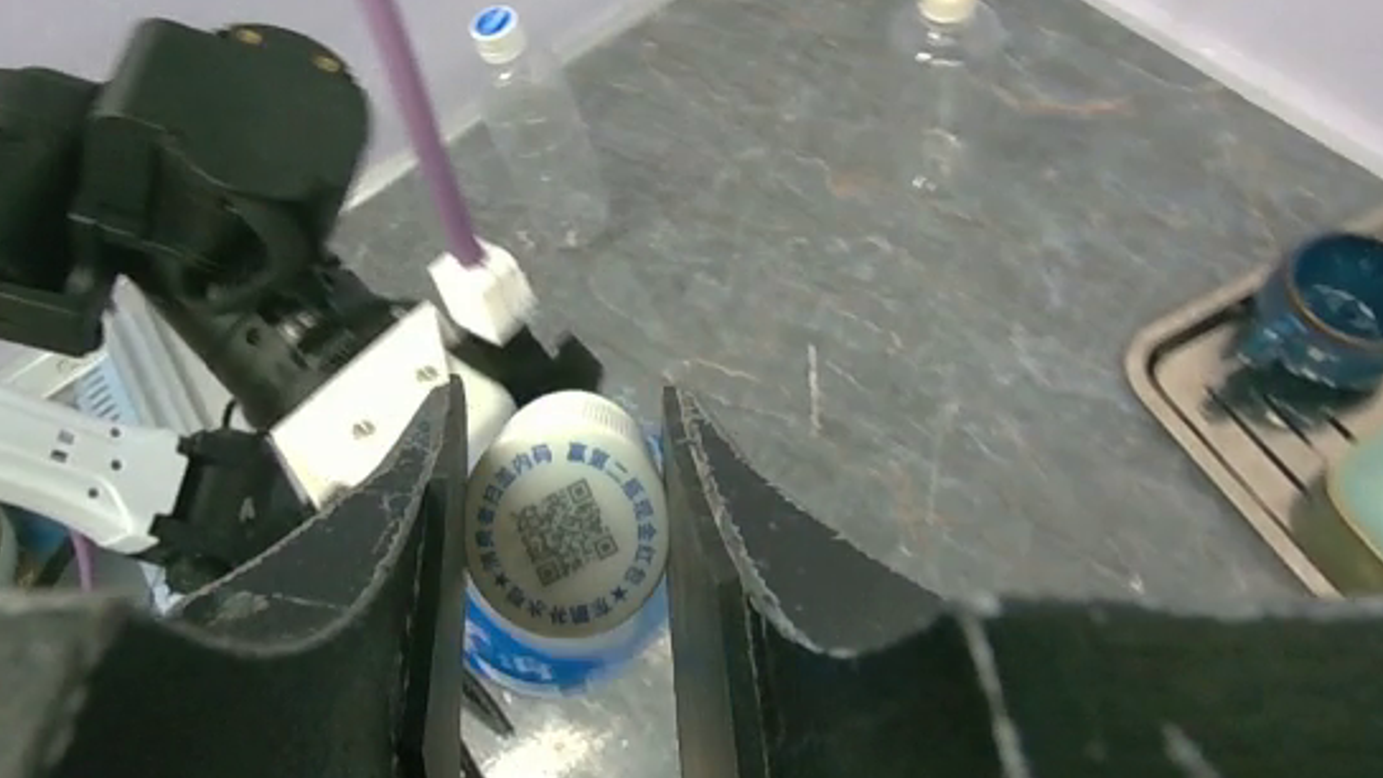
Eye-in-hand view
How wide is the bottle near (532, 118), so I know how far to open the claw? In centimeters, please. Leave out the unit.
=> 6.1
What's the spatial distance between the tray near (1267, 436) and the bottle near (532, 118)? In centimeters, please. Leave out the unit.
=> 49.4
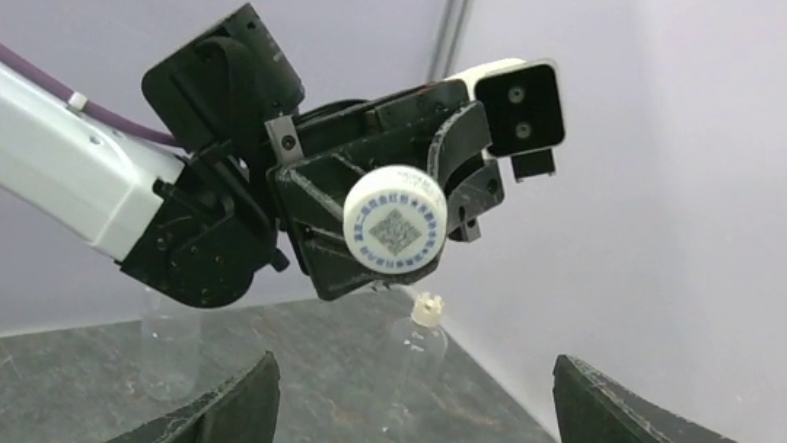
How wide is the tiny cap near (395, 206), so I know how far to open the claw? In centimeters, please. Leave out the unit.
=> 2.9
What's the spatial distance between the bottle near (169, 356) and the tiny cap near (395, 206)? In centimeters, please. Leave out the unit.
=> 55.3
